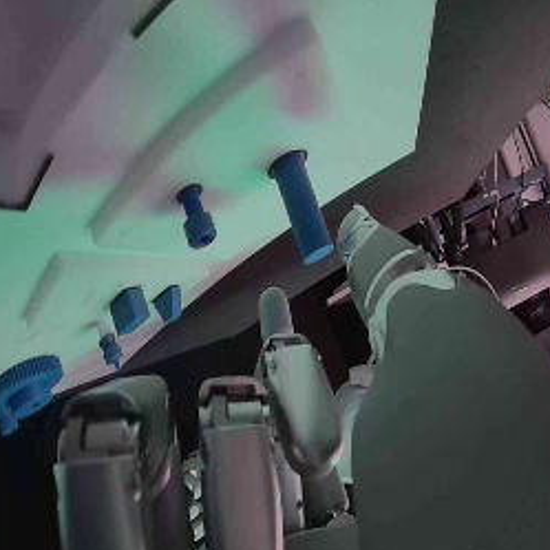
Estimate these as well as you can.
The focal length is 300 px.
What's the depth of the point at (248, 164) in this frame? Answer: I'd say 5.5 in.
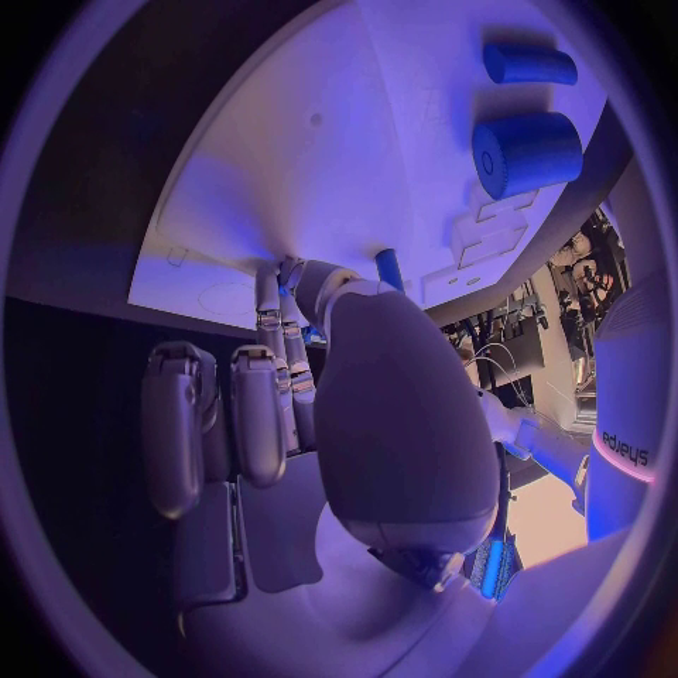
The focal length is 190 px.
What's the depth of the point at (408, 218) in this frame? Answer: I'd say 4.6 in.
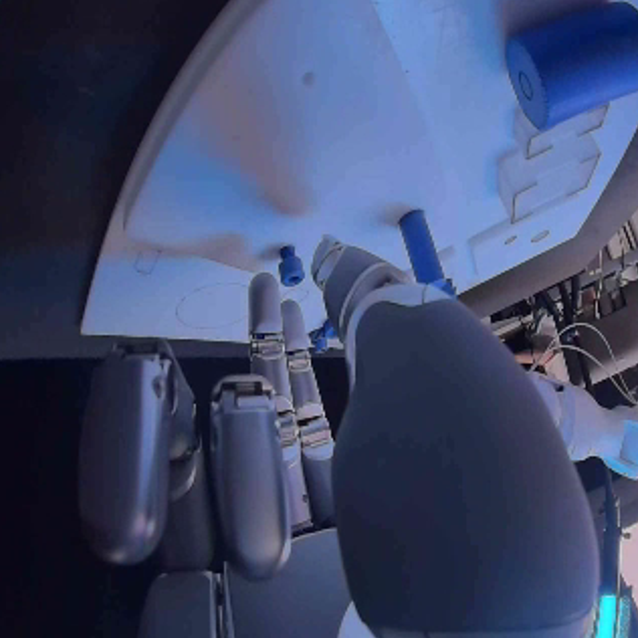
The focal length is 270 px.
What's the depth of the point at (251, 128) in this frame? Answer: I'd say 3.7 in.
